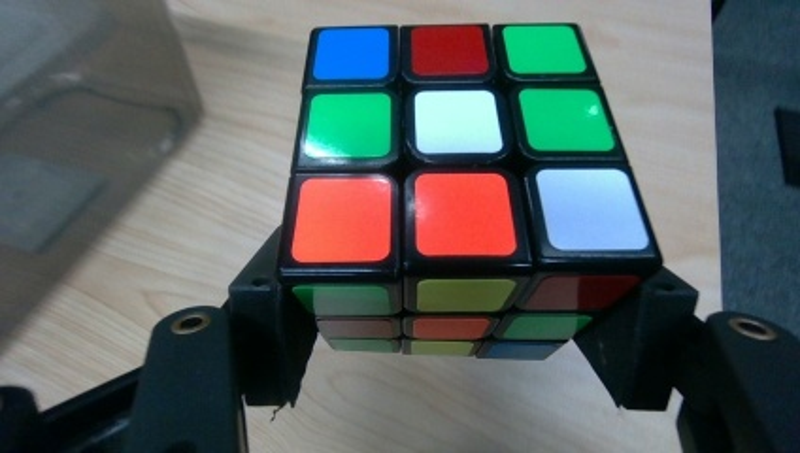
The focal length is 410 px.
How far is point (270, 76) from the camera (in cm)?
28.1
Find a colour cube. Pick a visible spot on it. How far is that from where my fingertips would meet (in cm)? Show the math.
Where the fingertips would meet: at (431, 250), depth ≈ 11.2 cm
Colour cube: at (468, 240), depth ≈ 6.8 cm
Ahead = object depth - fingertip depth = 6.8 - 11.2 = -4.4 cm
Right of the fingertips ≈ 0.3 cm
Down from the fingertips ≈ -0.4 cm
Total distance = √(ahead² + right² + down²) = √((-4.4)² + 0.3² + (-0.4)²) = 4.4 cm
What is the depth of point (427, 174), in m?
0.07
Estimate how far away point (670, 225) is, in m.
0.21
